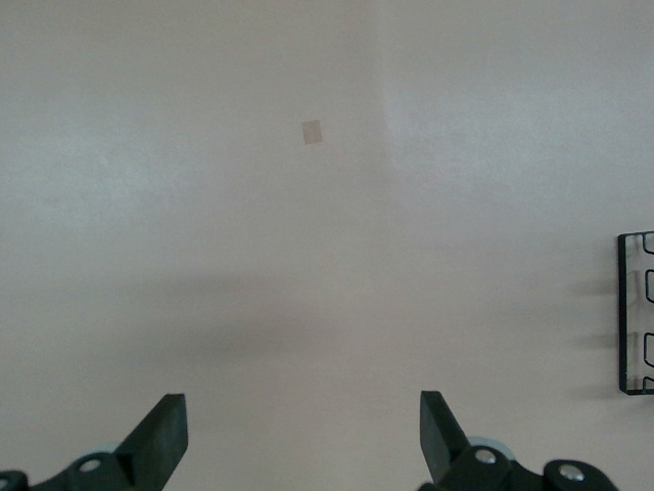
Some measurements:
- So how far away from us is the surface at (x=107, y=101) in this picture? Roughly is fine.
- The depth is 544 mm.
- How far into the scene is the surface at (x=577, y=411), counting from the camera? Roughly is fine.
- About 569 mm.
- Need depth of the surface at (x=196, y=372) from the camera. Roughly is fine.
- About 587 mm from the camera.
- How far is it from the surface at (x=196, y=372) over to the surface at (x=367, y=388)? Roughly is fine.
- Somewhere around 254 mm.
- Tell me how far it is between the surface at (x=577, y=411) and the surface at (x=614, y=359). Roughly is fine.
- ~91 mm
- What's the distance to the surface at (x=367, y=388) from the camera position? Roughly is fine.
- 578 mm.
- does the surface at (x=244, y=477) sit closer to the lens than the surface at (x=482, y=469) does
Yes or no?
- No
